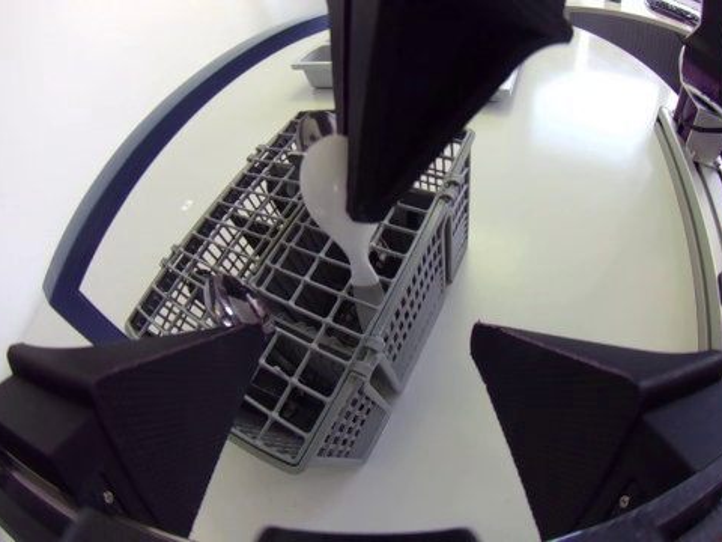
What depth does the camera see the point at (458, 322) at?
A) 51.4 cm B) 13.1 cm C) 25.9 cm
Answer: C
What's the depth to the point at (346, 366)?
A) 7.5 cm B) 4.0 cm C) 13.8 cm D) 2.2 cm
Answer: C
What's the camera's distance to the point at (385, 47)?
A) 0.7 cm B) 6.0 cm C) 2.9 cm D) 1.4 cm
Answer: B
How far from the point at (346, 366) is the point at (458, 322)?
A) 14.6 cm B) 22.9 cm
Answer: A
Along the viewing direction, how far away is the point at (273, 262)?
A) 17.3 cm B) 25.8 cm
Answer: A
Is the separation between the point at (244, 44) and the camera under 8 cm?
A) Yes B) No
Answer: B
